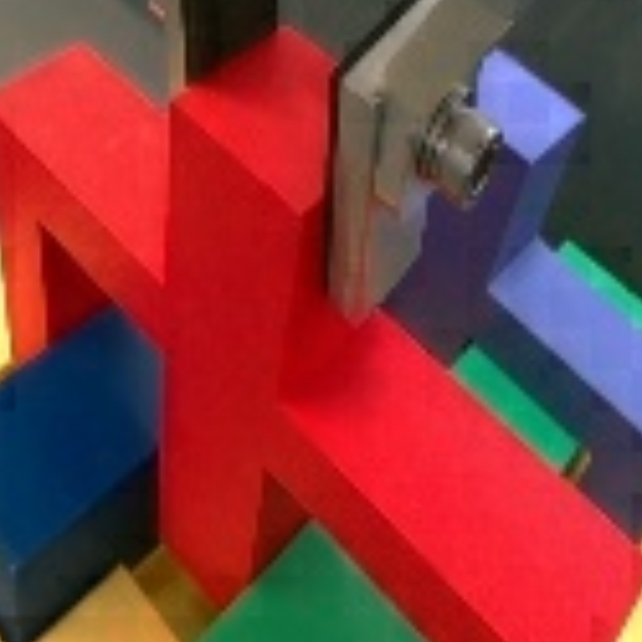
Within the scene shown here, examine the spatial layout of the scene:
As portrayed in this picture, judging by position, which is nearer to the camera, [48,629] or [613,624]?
[613,624]

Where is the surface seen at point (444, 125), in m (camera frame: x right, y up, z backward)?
(0.016, 0.020, -0.111)

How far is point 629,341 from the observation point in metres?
0.234

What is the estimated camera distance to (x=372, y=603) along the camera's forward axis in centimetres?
18.4

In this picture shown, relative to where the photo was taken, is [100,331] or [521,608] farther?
[100,331]

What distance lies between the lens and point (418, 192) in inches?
4.71

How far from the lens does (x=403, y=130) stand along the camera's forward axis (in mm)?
110

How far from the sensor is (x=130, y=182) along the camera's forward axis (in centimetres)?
17.2

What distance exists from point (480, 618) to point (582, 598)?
18 millimetres

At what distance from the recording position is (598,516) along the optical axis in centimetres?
14.3

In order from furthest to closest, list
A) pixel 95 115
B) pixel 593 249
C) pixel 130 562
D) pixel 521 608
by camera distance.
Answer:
pixel 593 249, pixel 130 562, pixel 95 115, pixel 521 608

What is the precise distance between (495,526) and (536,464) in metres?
0.014

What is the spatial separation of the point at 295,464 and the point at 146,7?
368 mm

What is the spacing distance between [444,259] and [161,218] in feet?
0.331

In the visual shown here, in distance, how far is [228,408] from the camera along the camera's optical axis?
0.158 meters

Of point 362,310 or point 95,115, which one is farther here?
point 95,115

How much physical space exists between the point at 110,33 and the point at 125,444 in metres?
0.298

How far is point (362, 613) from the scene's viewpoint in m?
0.182

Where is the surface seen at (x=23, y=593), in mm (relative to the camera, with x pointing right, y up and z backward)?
(-67, -46, -173)

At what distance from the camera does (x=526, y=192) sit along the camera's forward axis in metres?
0.222

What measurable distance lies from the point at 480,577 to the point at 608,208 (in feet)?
0.880

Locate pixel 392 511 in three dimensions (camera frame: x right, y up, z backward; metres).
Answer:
(0.012, -0.024, -0.137)

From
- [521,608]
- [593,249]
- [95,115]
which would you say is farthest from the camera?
[593,249]
